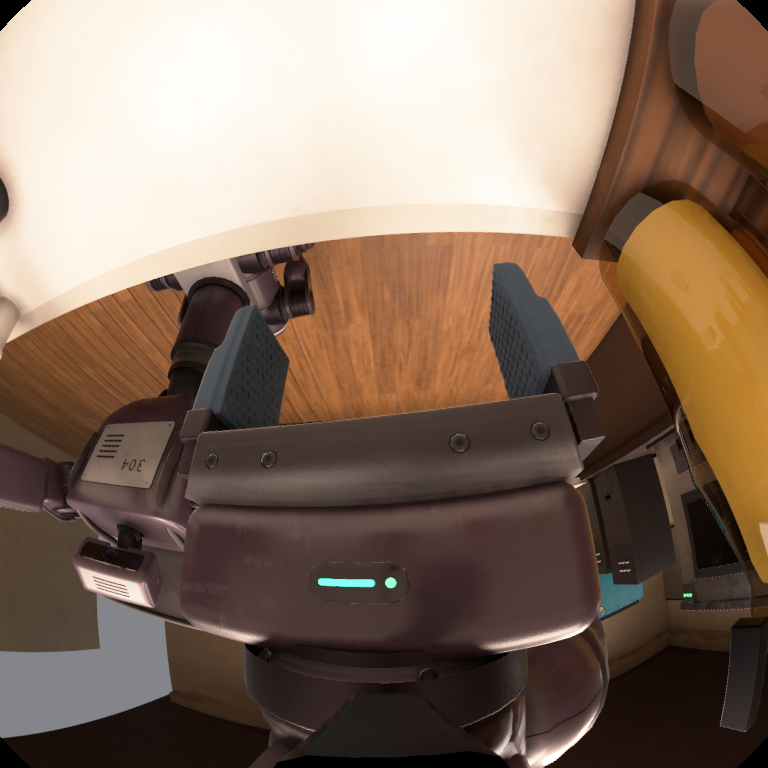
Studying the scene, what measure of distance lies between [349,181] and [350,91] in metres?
0.092

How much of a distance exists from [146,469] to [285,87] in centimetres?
51.8

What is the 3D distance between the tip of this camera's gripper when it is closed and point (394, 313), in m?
1.691

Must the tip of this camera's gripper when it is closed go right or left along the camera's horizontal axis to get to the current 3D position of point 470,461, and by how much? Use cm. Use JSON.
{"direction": "right", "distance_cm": 2.0}

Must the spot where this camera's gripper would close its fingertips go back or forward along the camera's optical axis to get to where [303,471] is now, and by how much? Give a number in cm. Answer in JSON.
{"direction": "back", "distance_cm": 6.3}

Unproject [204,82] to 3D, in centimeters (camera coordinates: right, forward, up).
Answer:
(-15.1, 14.4, 25.3)

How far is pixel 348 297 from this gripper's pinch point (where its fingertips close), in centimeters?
158.3

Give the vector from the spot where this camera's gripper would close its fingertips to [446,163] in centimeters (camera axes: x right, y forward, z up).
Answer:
(6.2, 11.7, 18.2)

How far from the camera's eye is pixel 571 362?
7.4cm

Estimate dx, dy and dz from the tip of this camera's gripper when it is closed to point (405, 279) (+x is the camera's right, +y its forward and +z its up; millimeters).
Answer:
(114, 1431, 511)

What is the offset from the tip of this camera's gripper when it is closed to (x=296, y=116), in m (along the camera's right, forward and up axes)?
(-0.073, 0.066, 0.201)

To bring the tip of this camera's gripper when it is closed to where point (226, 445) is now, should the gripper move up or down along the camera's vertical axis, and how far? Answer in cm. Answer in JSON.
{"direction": "down", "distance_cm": 4.4}

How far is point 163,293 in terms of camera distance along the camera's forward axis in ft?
4.627

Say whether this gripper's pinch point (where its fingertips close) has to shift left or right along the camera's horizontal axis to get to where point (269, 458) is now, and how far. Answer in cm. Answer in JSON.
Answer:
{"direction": "left", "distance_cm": 2.4}

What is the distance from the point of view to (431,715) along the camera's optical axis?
0.052 feet

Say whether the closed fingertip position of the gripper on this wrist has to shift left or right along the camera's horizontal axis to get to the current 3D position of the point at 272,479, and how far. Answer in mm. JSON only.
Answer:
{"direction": "left", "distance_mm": 22}

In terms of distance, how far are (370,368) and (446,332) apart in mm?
611

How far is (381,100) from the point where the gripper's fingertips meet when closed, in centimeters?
21.9

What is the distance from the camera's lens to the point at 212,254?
12.09 inches

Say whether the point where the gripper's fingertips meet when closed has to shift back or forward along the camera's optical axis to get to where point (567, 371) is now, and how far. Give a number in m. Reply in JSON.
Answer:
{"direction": "back", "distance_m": 0.055}
